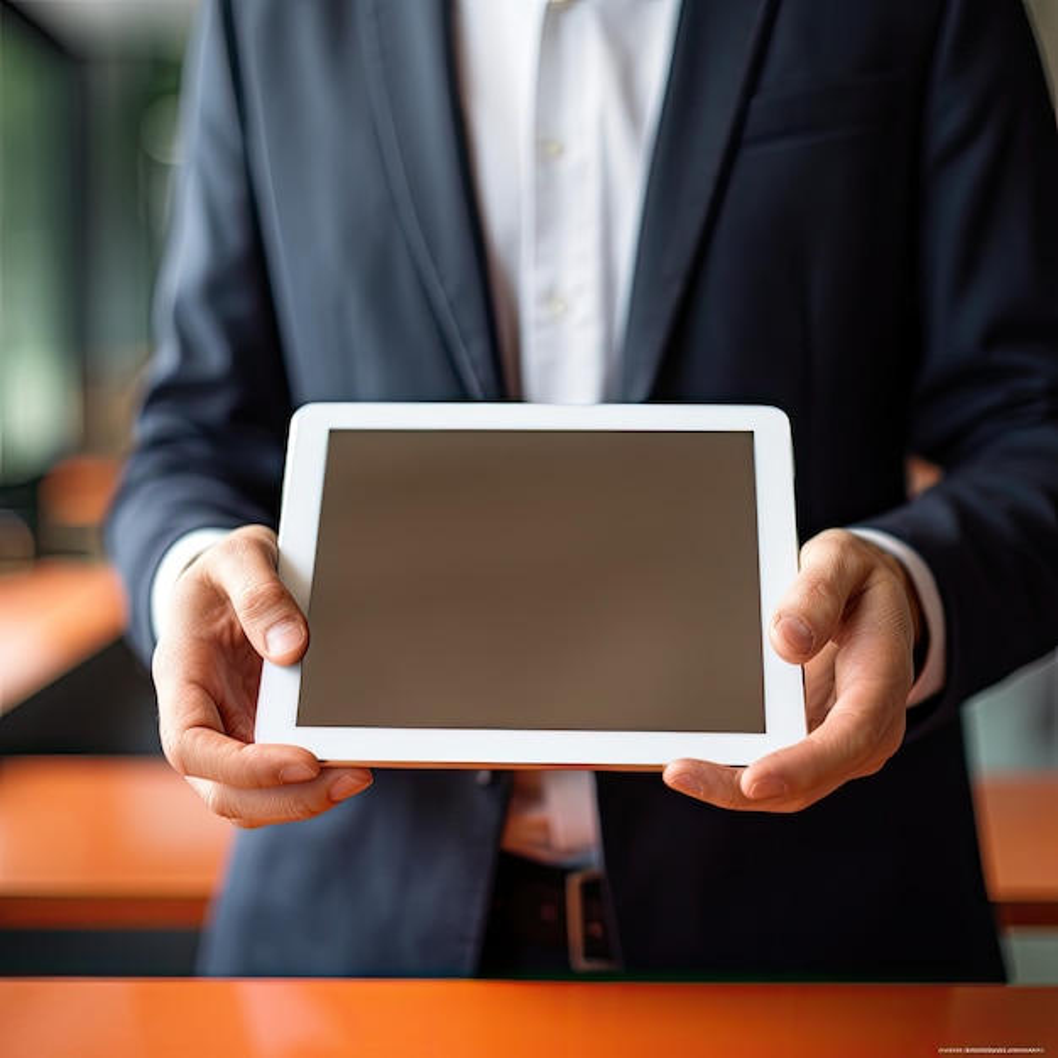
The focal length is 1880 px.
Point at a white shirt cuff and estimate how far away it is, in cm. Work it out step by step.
Location: (930, 612)
Edge pixels: (893, 536), (940, 688)
Size in pixels = √((940 - 893)² + (688 - 536)²) = 159 px
Actual size ≈ 8.0 cm
Distance from the camera = focal length × actual size / size in pixels = 1880 × 8.0 / 159 = 94.6 cm
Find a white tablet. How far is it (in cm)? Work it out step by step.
Location: (536, 585)
Edge pixels: (293, 590), (790, 580)
Size in pixels = √((790 - 293)² + (590 - 580)²) = 497 px
Actual size ≈ 23.4 cm
Distance from the camera = focal length × actual size / size in pixels = 1880 × 23.4 / 497 = 88.5 cm
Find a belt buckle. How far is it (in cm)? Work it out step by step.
Location: (587, 925)
Edge pixels: (580, 871), (592, 972)
Size in pixels = √((592 - 580)² + (972 - 871)²) = 102 px
Actual size ≈ 5.6 cm
Distance from the camera = focal length × actual size / size in pixels = 1880 × 5.6 / 102 = 103.2 cm
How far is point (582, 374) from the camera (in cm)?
104.0
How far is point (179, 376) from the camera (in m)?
1.122
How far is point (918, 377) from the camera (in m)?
1.084
